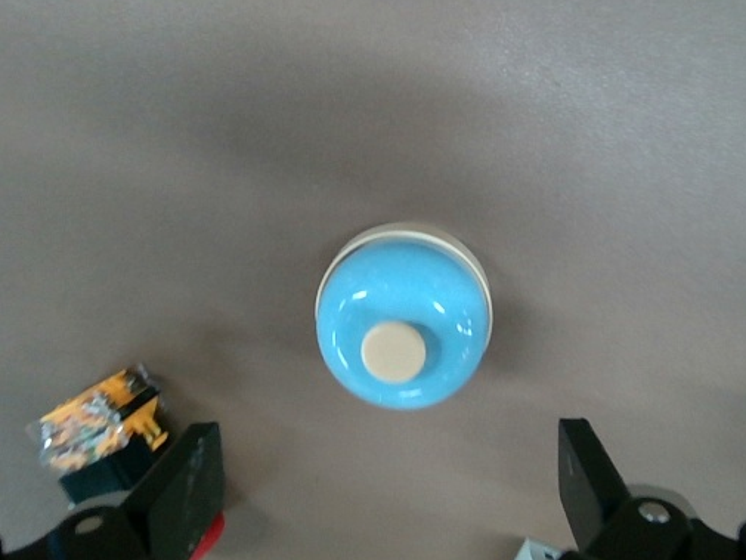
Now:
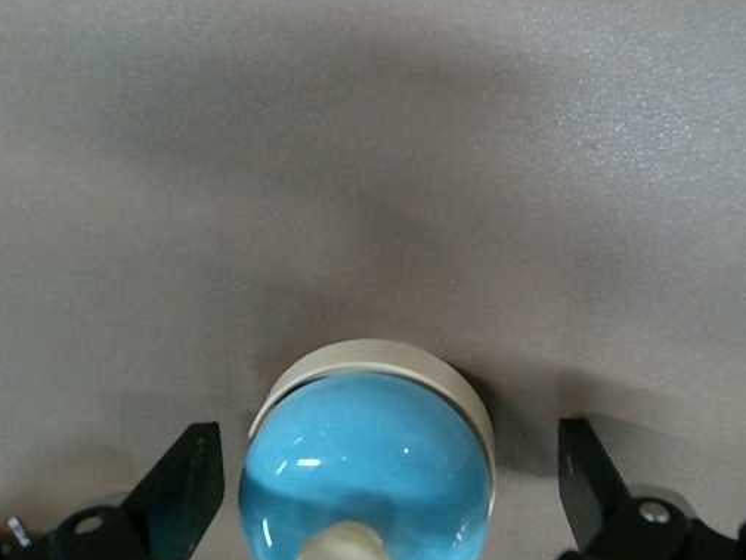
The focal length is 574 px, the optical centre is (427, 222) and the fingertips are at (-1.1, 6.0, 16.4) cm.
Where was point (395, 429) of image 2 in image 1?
[425, 271]
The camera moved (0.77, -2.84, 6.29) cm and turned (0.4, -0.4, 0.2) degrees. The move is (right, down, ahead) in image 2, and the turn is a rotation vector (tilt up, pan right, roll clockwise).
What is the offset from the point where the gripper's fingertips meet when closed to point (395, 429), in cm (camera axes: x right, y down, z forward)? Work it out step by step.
In image 1: (425, 271)
Lens distortion: small
With the camera's turn undone = (425, 271) rotated by (-0.4, 0.4, -0.2) degrees = (429, 275)
Parallax in y = 275 - 429 = -154 px
Pixels from centre = 275 - 222 = 53 px
Depth = (focal length * move down - pixels from centre * move ahead) / parallax = (574 * (-2.84) - 53 * 6.29) / (-154) = (-1630.16 - 333.37) / (-154) = -1963.53 / (-154) = 12.8 cm
Right of the camera = (x - centre x) * depth / focal length = (395 - 427) * 12.8 / 574 = -0.7 cm
Down from the camera = (y - centre y) * depth / focal length = (429 - 222) * 12.8 / 574 = 4.6 cm
From the fingertips = (right, down, depth) - fingertips = (-0.7, 4.6, 12.8) - (-1.1, 6.0, 16.4) = (0.4, -1.4, -3.6) cm
Would closing now pinch that exact spot? maybe
